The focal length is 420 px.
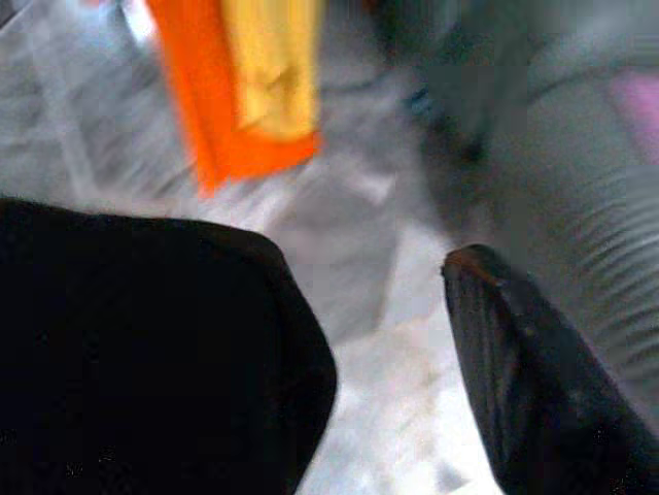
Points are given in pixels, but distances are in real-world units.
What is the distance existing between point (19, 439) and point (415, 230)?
99.9cm

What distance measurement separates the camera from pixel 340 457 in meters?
0.735

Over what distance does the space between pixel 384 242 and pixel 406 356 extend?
0.274 m

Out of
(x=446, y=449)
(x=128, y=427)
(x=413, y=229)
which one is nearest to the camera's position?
(x=128, y=427)

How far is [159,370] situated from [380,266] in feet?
2.971

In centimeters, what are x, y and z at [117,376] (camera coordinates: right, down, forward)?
(-2.7, 1.7, 5.3)

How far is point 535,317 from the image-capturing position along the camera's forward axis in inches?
2.59

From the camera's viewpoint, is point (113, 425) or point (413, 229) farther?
point (413, 229)

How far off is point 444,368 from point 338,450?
258mm

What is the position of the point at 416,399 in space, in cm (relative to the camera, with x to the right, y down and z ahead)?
(16.2, 29.7, 79.4)

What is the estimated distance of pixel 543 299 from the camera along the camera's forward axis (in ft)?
0.228

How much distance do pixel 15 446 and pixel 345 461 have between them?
2.553ft

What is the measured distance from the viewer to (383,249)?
3.207 feet

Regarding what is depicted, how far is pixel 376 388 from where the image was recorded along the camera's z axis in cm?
80.4

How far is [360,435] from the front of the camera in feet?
2.480

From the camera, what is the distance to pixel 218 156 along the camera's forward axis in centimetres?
94.7

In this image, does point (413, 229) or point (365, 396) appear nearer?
point (365, 396)

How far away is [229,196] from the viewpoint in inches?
42.71

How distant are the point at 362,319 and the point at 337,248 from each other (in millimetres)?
187

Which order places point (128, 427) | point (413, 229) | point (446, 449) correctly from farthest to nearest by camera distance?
point (413, 229)
point (446, 449)
point (128, 427)

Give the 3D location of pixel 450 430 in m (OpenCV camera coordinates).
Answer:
(0.219, 0.344, 0.767)

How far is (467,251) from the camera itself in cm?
9.0
